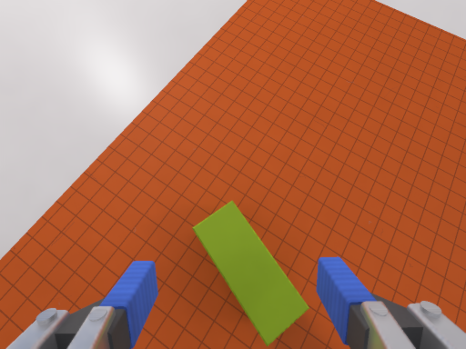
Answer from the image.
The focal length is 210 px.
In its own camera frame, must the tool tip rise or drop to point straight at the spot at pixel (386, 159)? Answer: up
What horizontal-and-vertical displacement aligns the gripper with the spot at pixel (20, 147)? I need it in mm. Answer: left 170, up 49
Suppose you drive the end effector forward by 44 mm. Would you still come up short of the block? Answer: No.
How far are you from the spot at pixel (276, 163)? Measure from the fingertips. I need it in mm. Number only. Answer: 101
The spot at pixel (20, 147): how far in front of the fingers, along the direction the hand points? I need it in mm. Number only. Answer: 88
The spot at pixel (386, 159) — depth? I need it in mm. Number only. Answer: 174
